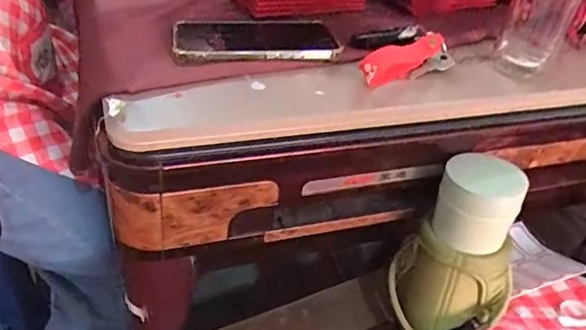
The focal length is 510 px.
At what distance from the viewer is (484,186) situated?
442 millimetres

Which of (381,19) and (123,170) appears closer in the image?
(123,170)

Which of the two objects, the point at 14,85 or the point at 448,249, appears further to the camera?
the point at 14,85

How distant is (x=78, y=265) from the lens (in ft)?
2.11

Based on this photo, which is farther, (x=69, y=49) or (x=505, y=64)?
(x=69, y=49)

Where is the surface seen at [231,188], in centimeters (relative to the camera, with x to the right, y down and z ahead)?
(-5.2, 1.9, 42.3)

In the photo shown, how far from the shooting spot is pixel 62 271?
2.139ft

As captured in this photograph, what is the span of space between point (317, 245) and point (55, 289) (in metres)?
0.38

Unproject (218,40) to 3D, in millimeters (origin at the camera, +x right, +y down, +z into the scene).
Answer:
(-80, -133, 538)

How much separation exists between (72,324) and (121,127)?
438mm

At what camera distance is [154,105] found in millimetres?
397

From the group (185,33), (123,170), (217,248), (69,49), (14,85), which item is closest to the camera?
(123,170)

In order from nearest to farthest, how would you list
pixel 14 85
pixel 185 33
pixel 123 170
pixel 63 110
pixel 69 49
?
pixel 123 170 → pixel 185 33 → pixel 14 85 → pixel 63 110 → pixel 69 49

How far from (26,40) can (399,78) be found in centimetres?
46.5

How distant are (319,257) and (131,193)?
0.25m

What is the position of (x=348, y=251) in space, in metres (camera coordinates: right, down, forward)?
(0.061, 0.096, 0.577)

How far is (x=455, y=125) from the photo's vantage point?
477 millimetres

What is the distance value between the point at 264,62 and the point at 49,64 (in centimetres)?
36.0

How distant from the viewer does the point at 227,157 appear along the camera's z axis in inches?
15.91

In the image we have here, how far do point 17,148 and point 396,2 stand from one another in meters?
0.48

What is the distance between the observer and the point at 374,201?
19.68 inches

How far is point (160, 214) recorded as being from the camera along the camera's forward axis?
0.41 metres

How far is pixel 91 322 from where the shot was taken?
68.3 cm
